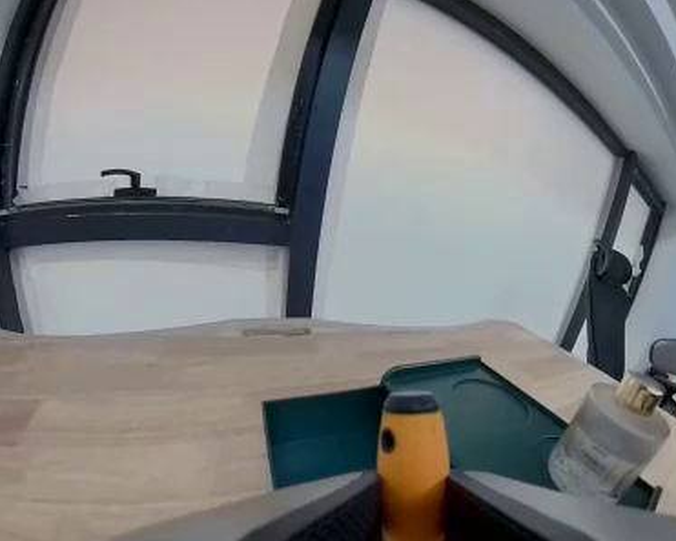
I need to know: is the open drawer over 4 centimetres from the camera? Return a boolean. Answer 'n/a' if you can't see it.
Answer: n/a
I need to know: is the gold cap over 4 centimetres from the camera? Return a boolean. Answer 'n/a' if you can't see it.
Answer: True
